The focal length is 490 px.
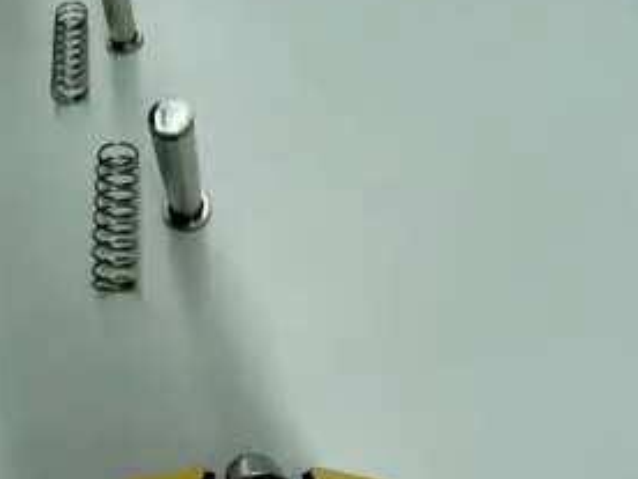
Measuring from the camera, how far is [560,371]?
0.558 ft

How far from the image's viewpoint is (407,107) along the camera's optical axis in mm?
201

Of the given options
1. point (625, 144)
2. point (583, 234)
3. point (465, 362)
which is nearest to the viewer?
point (465, 362)

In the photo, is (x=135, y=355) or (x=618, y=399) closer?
(x=135, y=355)

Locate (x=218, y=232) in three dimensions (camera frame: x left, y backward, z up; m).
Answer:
(0.035, -0.167, 0.002)

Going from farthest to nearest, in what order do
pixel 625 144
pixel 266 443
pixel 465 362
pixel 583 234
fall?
pixel 625 144, pixel 583 234, pixel 465 362, pixel 266 443

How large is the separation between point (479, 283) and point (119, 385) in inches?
5.22

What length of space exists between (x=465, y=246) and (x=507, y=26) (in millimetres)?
140

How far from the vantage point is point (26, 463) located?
12.6 cm

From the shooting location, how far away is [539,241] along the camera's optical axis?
189mm

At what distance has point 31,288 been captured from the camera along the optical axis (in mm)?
148

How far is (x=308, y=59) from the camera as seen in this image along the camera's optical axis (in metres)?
0.203

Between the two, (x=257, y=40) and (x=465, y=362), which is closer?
(x=465, y=362)

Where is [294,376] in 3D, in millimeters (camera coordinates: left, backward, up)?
(7, -154, -44)

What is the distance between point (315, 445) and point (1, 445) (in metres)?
0.106

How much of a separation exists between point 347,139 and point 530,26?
148mm

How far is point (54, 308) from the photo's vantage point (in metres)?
0.147

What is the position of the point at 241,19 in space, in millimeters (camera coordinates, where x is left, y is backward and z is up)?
(33, -206, 101)

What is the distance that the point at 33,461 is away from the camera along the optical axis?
127mm

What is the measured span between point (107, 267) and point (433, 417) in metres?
0.123

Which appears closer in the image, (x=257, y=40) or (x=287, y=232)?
(x=287, y=232)

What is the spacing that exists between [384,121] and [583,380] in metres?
0.134

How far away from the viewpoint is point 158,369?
0.481 feet
